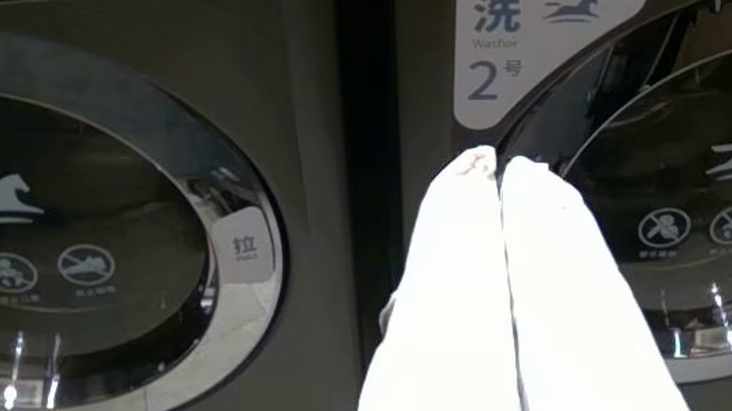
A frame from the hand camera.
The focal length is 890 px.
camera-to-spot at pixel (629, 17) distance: 0.722 m.
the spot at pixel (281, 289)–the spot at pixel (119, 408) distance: 0.257 m.
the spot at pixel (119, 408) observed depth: 1.037 m.
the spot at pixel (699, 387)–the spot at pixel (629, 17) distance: 0.561 m.
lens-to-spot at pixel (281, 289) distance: 0.947 m.
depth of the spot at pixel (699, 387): 1.088 m.
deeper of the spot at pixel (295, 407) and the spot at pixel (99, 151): The spot at pixel (295, 407).
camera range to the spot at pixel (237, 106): 0.783 m.
